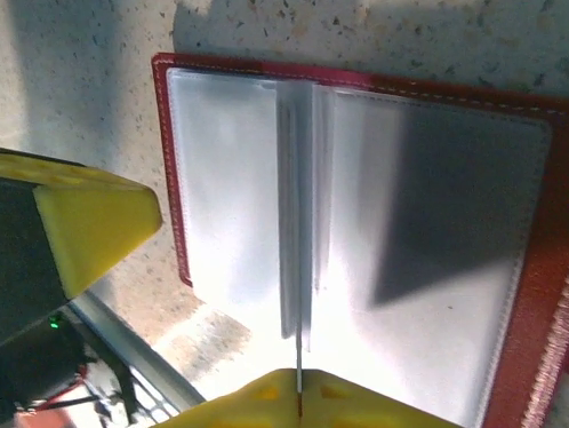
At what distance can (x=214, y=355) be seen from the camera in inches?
9.29

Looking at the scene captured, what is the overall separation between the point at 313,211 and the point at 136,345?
0.238m

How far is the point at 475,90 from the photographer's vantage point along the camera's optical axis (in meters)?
0.096

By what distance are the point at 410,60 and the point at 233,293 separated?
11.0 centimetres

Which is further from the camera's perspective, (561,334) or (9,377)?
(9,377)

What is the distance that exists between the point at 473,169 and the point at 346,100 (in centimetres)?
3.7

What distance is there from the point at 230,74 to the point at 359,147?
51 millimetres

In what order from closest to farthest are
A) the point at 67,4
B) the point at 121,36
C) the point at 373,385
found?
the point at 373,385, the point at 121,36, the point at 67,4

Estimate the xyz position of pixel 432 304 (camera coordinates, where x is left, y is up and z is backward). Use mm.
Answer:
(-39, -24, -115)

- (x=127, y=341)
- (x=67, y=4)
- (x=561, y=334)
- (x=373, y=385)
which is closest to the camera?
(x=561, y=334)

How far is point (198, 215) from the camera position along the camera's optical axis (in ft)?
0.588

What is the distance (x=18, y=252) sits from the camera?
0.128 meters

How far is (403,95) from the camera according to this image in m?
0.105

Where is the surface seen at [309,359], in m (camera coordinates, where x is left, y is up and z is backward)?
(-0.009, -0.053, -0.162)

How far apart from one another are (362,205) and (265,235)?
1.61 inches

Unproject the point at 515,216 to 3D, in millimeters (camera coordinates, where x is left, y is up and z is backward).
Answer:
(-49, -1, -93)

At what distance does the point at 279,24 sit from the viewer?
0.438 ft

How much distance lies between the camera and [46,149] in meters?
0.320

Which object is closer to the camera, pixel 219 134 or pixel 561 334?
pixel 561 334

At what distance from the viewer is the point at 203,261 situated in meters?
0.187

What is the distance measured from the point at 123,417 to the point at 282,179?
0.342 metres

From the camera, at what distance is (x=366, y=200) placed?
4.74 inches
